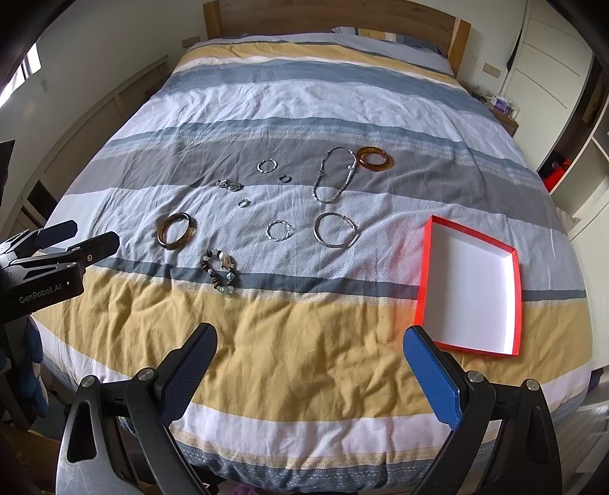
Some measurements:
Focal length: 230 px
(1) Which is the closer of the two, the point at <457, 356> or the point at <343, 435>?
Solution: The point at <343, 435>, I think.
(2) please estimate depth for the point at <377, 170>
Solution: The depth is 44.8 cm.
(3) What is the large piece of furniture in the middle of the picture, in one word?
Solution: Bed
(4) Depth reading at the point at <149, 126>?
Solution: Estimated at 57.1 cm.
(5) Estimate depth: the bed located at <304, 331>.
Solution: The camera is 29.6 cm from the bed located at <304, 331>.
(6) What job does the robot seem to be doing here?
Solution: Sorting or collecting jewellery
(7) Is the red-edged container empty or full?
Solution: Empty
